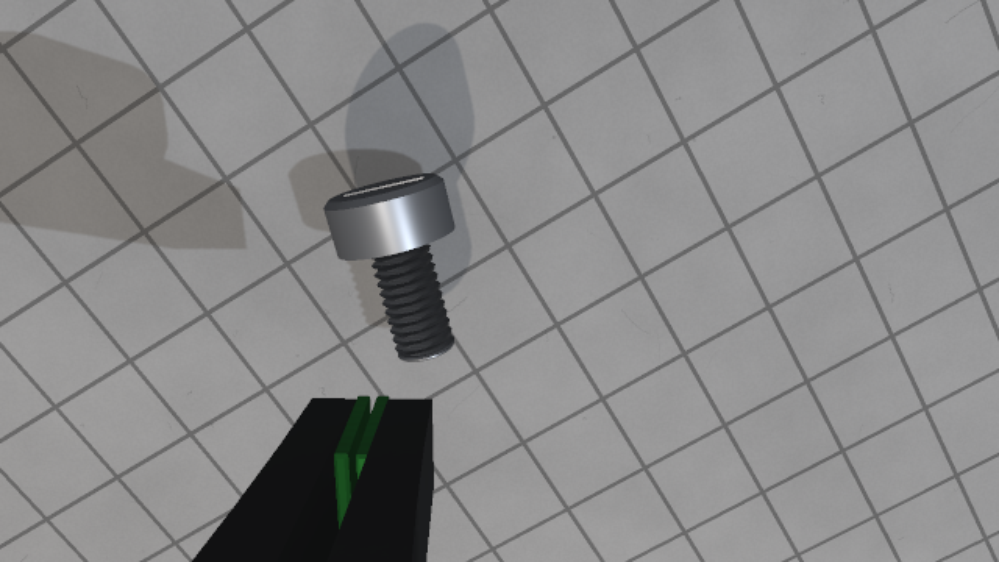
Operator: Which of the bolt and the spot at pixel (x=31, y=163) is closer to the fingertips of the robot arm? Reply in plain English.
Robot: Among the bolt and the spot at pixel (x=31, y=163), the end effector's fingertips are closer to the bolt.
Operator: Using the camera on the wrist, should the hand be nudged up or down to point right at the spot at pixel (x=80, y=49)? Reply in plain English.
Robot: In the gripper's camera frame, the direction toward the spot at pixel (x=80, y=49) is up.
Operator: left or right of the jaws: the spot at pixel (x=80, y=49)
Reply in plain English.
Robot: The side of the gripper that the spot at pixel (x=80, y=49) is on is the left.
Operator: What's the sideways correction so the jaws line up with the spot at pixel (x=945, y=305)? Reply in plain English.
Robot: The sideways correction needed to align the end effector with the spot at pixel (x=945, y=305) is 15.0 centimeters to the right.
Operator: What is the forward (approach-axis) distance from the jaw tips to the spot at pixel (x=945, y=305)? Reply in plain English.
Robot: Counting only the direction the gripper points, the spot at pixel (x=945, y=305) is ahead of the jaw tips by 8.9 centimeters.
